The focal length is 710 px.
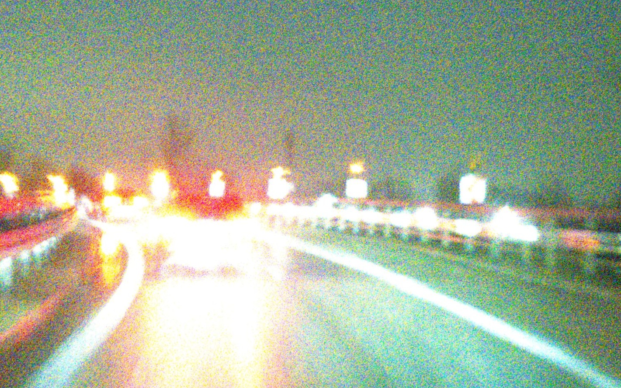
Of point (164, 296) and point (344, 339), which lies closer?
point (344, 339)

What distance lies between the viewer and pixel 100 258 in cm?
1464

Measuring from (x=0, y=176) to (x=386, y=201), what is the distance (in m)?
48.3

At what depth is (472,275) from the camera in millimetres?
12487

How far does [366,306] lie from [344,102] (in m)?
16.6

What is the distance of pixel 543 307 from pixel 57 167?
54.3m

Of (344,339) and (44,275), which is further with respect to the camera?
(44,275)

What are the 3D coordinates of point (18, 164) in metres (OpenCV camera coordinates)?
(-26.21, -2.55, 63.04)

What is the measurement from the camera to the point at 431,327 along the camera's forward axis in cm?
771

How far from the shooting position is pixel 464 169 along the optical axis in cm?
1759

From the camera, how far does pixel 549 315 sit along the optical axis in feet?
27.6

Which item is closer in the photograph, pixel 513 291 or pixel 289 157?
pixel 513 291

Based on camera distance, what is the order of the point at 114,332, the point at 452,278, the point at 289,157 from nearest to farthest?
the point at 114,332
the point at 452,278
the point at 289,157

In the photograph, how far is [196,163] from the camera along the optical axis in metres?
39.2

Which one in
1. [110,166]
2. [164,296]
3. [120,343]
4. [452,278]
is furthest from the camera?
[110,166]

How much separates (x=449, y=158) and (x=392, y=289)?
7.62 metres

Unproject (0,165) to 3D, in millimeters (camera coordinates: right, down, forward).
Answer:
(-27616, -2378, 62576)

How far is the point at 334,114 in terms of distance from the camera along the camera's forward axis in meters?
25.1

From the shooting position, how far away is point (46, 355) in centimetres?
622

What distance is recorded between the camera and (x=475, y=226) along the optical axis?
16548 mm

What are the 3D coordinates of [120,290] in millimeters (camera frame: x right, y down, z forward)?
(-2732, 1316, 10109)

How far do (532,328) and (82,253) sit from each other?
9.61 meters

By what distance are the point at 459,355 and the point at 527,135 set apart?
1173cm
